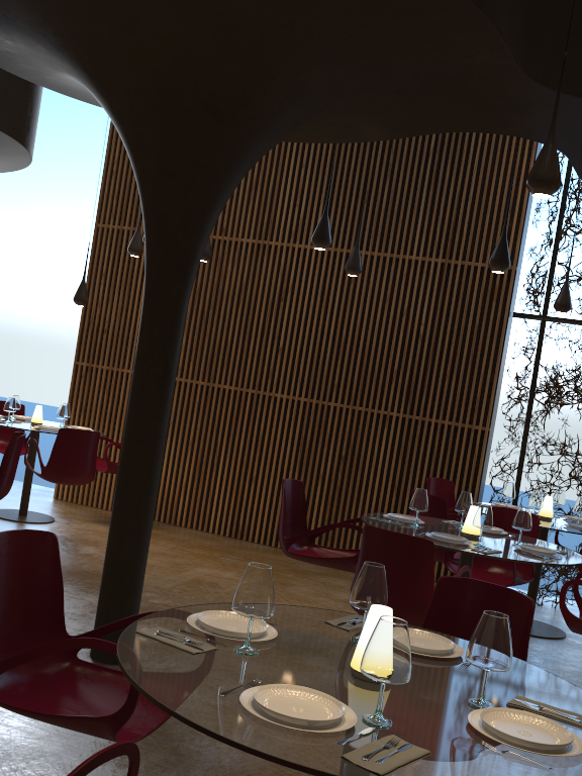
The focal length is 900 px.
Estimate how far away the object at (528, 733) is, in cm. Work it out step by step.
Edge pixels: (470, 713), (570, 744)
Real size ≈ 30.4 cm
Size in the image = √((570 - 470)² + (744 - 713)²) = 105 px
Depth = focal length × real size / size in the image = 900 × 30.4 / 105 = 260.6 cm
